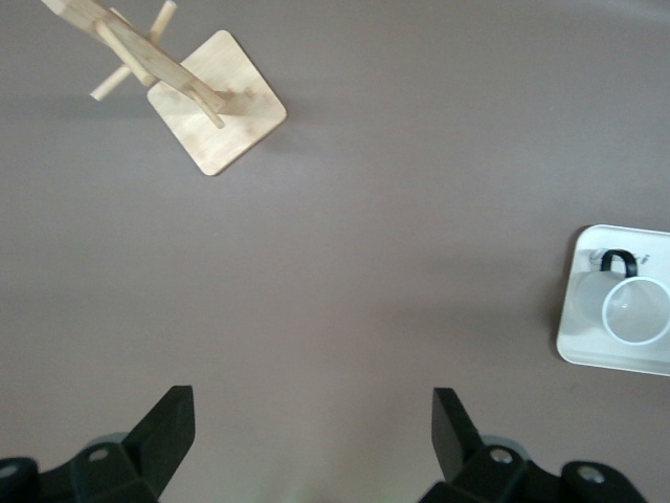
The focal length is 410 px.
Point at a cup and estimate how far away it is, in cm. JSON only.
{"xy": [626, 304], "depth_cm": 62.5}
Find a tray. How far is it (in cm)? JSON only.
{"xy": [584, 345], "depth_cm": 63.5}
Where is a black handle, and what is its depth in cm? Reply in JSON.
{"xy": [629, 261], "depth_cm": 55.5}
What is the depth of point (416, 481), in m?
0.687
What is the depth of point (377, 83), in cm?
61.1
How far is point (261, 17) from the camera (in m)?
0.609
